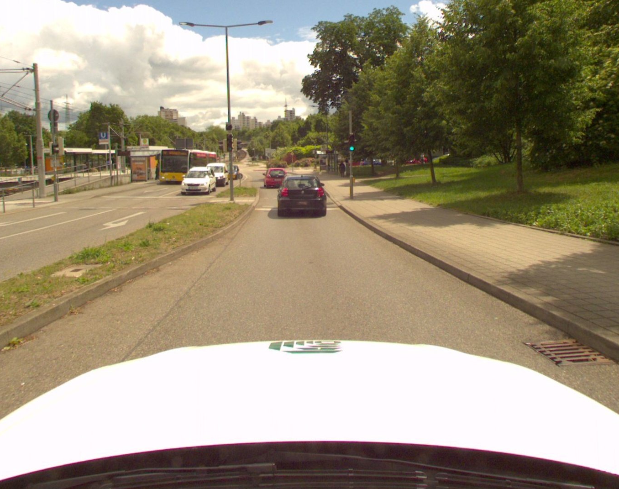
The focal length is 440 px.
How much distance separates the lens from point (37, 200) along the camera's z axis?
22273mm

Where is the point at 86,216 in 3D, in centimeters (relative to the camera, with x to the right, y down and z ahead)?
(-805, -102, 1580)

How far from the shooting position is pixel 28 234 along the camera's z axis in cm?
1169

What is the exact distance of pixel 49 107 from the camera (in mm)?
19689

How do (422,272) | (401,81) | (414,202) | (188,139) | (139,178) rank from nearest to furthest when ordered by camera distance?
1. (422,272)
2. (414,202)
3. (401,81)
4. (139,178)
5. (188,139)

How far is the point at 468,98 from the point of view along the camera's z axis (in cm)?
1468

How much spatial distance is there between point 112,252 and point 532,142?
20279 millimetres

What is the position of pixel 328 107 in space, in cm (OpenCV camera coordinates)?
(218, -1580, 4978)

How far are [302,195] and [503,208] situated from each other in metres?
5.98

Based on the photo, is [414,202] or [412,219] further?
[414,202]

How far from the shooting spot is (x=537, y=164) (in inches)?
830

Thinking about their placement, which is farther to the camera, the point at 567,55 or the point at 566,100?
the point at 566,100

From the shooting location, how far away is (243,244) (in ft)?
32.1

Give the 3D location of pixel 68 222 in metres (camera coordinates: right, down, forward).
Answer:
(-7.77, -0.72, 14.09)

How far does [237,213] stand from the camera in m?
14.8

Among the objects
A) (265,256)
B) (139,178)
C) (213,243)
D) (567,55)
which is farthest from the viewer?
(139,178)

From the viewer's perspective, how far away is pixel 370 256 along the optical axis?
8336 millimetres

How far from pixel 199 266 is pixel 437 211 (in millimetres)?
9181

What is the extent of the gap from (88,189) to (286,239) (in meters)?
23.3

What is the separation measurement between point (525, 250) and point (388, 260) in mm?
2303

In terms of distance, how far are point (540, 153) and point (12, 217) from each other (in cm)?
2245

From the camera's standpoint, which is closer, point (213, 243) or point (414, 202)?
point (213, 243)

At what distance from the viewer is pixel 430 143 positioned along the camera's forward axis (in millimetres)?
22154
